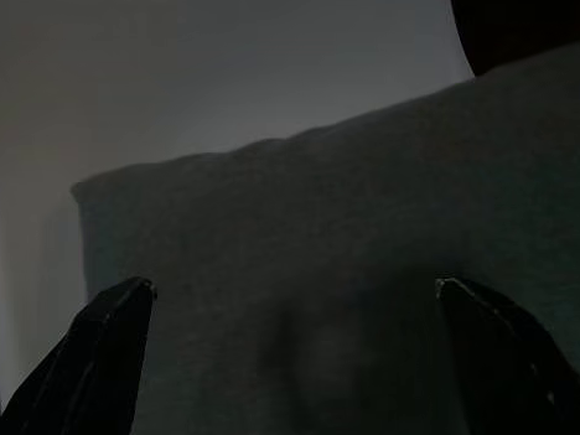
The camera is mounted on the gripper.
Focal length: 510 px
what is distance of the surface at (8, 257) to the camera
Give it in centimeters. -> 35.6
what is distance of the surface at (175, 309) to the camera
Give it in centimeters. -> 30.6
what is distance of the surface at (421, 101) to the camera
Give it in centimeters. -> 38.7
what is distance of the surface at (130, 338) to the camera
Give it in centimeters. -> 9.5
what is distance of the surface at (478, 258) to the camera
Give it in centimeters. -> 31.1
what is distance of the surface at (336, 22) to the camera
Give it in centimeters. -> 42.6
